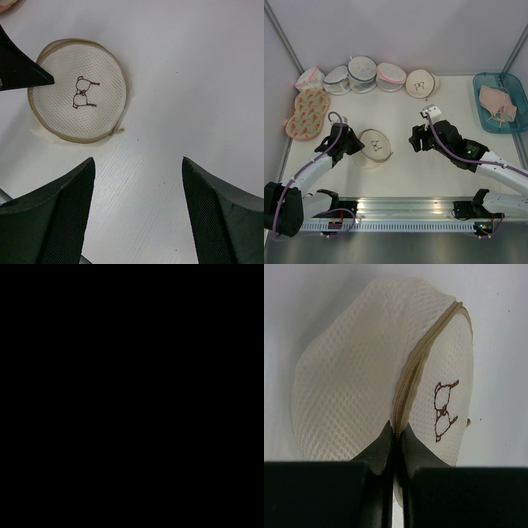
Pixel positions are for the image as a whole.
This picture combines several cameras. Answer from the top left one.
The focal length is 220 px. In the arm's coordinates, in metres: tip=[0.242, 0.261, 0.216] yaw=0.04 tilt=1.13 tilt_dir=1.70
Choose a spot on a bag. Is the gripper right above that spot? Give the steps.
Bag: at (97, 66)
Going straight down, the gripper lands at: (163, 177)
Offset right in the image ~ -0.103 m
Offset up in the image ~ 0.184 m
Image right, in the arm's axes = (cos(yaw), sin(yaw)) = (cos(0.04), sin(0.04)) = (0.999, 0.040)
Image up, in the arm's axes = (-sin(yaw), cos(yaw)) = (-0.040, 0.999)
Move = offset right * image right + offset up * image up = -0.103 * (0.999, 0.040) + 0.184 * (-0.040, 0.999) = (-0.110, 0.180) m
Goal = tip + move = (0.242, 0.261) + (-0.110, 0.180) = (0.132, 0.441) m
Length of the move = sqrt((-0.110)**2 + 0.180**2) = 0.211 m
Lined up (within 0.02 m)? 0.211 >= 0.02, so no
